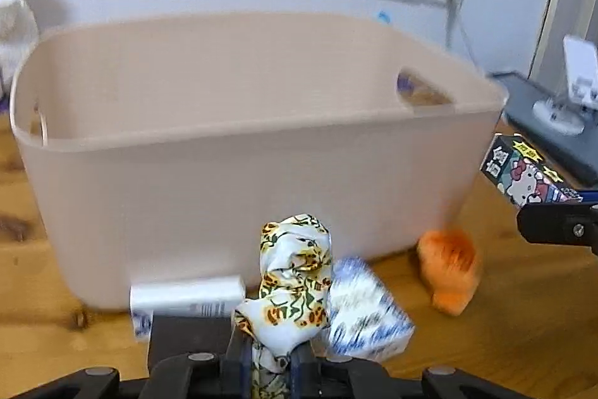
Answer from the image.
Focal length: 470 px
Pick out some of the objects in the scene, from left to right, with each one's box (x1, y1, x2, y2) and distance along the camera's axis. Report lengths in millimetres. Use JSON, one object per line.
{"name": "beige plastic bin", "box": [11, 13, 506, 308], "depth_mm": 186}
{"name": "tissue pack", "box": [328, 257, 414, 362], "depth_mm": 244}
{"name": "orange scrunchie", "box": [417, 230, 480, 315], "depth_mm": 286}
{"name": "tissue pack", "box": [481, 134, 582, 206], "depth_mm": 204}

